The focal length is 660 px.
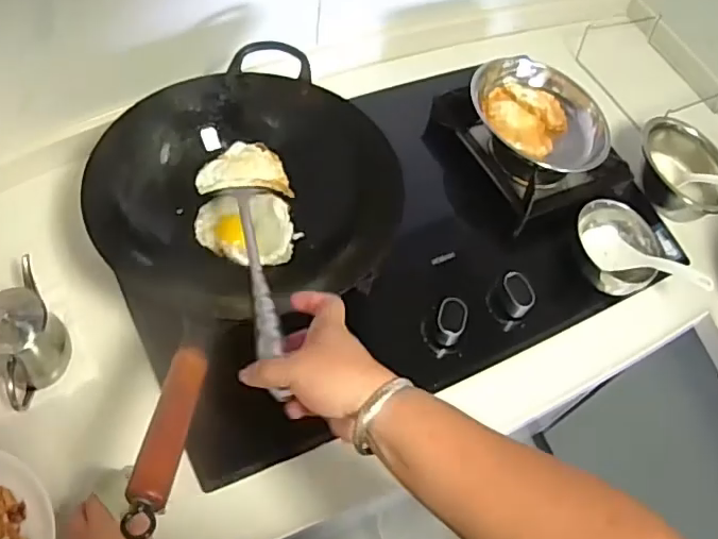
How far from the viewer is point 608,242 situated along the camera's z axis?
86.5 centimetres

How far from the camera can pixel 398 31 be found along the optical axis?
1042mm

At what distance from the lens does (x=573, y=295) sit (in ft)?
2.857

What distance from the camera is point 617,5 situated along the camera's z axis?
4.022 ft

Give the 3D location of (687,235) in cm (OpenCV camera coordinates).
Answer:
(53.1, -7.3, 95.2)

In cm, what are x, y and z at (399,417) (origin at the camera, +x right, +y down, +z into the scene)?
(2.8, 9.4, 41.8)

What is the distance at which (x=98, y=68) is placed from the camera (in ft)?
2.568

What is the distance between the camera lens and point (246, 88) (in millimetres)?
774

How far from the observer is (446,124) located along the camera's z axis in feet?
3.126

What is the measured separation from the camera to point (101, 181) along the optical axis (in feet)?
2.160

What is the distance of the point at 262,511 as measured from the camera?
66.1cm
